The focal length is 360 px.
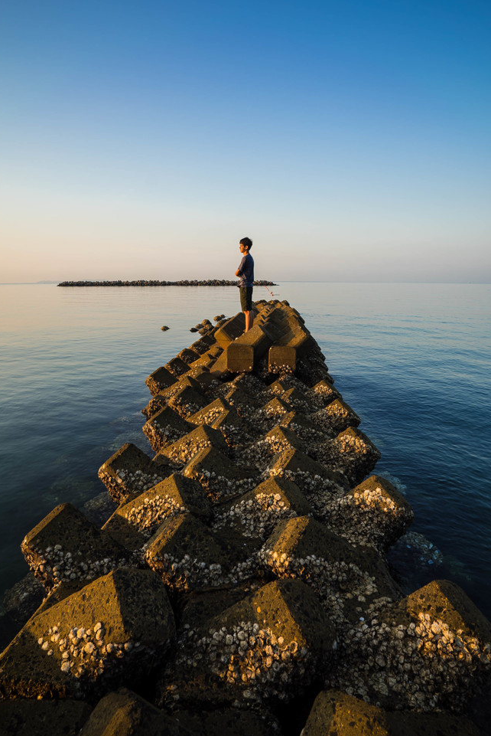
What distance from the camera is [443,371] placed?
19516 mm

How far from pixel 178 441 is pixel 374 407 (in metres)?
9.76

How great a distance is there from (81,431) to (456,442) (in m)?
11.2

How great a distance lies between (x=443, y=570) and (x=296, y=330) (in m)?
7.64

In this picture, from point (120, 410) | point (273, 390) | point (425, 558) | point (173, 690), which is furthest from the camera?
point (120, 410)

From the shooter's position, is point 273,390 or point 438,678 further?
point 273,390

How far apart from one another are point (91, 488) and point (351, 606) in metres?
6.12

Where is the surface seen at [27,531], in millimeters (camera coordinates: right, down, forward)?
(-3931, 2948, 6444)

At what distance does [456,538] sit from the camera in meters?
6.61

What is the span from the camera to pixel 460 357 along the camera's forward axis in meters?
23.3

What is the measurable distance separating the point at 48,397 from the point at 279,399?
1048 centimetres

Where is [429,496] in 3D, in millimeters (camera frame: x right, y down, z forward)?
(3985, 2792, 7922)

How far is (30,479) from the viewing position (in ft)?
26.8

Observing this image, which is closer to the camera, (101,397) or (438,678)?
(438,678)

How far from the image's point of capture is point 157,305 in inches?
2189

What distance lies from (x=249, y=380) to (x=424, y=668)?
7539 millimetres

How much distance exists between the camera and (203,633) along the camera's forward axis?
119 inches

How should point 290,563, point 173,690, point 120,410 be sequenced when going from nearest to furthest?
point 173,690
point 290,563
point 120,410

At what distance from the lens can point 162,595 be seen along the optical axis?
302 centimetres

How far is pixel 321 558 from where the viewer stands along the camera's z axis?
143 inches

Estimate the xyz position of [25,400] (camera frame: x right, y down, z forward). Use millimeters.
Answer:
(-8411, 1236, 13678)

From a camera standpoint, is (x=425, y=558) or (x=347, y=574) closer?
(x=347, y=574)

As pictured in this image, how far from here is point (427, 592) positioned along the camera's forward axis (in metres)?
3.22
